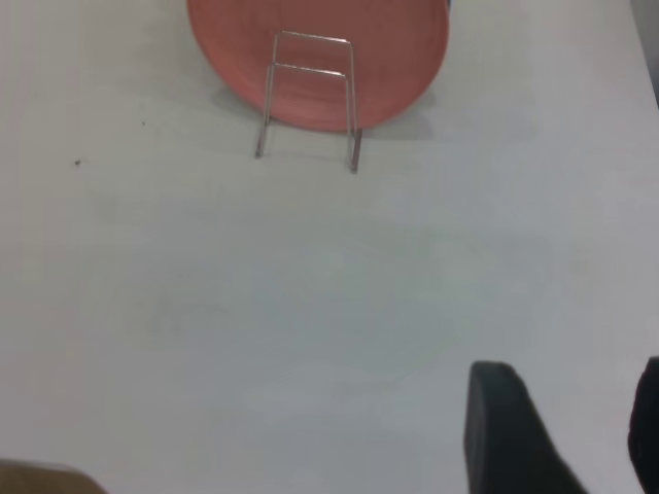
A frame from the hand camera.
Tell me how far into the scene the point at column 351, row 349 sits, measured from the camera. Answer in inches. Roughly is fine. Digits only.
18
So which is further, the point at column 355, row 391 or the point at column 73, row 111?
point at column 73, row 111
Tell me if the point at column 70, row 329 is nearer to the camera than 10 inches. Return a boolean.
False
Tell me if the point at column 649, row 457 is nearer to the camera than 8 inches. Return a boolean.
True
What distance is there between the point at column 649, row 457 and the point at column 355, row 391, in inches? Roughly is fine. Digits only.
13
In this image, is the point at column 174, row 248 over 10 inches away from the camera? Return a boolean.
True
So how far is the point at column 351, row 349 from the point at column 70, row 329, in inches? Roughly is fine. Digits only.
8
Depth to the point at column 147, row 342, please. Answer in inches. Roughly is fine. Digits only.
18
